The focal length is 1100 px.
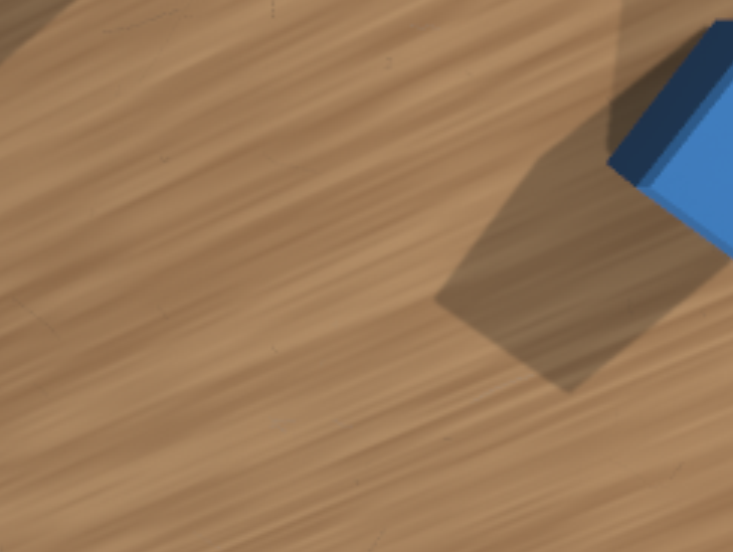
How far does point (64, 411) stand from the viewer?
0.23 m

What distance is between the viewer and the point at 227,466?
227mm

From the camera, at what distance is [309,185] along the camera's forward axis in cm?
21.2

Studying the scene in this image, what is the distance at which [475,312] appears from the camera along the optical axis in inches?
8.53

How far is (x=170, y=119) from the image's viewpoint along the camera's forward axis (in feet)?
0.69

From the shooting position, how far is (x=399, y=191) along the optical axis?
0.694 feet

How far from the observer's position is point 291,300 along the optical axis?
0.714ft

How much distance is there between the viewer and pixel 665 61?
0.20 meters

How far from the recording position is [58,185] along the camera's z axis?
0.21 m
